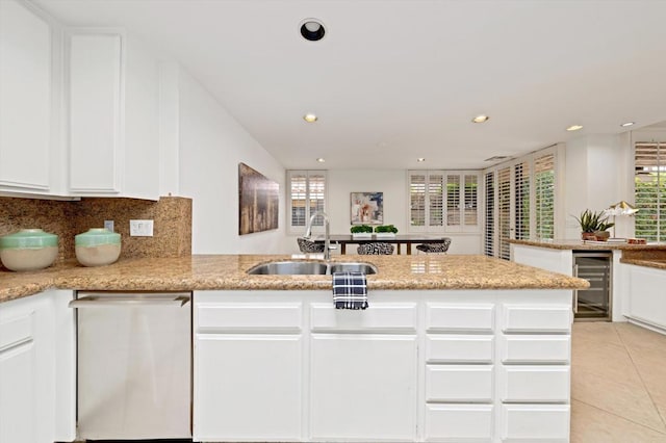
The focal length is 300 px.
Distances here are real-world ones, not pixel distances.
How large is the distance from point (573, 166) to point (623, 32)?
328 centimetres

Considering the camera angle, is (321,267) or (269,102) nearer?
(321,267)

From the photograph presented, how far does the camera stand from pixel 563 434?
143cm

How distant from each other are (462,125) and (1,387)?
446 cm

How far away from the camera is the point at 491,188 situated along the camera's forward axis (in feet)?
23.6

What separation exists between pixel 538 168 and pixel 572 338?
11.4 feet

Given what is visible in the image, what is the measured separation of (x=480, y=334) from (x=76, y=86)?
8.43 feet

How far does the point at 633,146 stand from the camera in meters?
4.30

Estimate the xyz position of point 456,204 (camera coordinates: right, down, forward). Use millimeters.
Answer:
(3141, -437, 7699)

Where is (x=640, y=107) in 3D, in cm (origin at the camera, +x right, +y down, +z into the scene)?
(334, -124, 328)

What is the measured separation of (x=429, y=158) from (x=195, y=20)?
522 centimetres

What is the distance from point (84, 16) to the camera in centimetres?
171

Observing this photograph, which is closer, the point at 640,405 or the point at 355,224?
the point at 640,405

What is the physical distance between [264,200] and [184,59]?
9.16 ft

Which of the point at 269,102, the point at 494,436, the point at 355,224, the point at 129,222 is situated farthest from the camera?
the point at 355,224

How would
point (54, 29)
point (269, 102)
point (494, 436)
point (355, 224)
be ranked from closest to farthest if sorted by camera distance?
point (494, 436)
point (54, 29)
point (269, 102)
point (355, 224)

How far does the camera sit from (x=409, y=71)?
7.98ft

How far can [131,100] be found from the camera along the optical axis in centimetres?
184

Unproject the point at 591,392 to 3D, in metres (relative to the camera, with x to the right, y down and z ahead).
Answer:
(1.74, 1.15, 2.03)

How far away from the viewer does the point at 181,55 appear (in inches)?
85.4

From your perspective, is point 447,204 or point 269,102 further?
point 447,204

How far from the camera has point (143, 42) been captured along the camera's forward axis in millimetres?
1949

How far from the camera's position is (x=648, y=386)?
2.11 metres
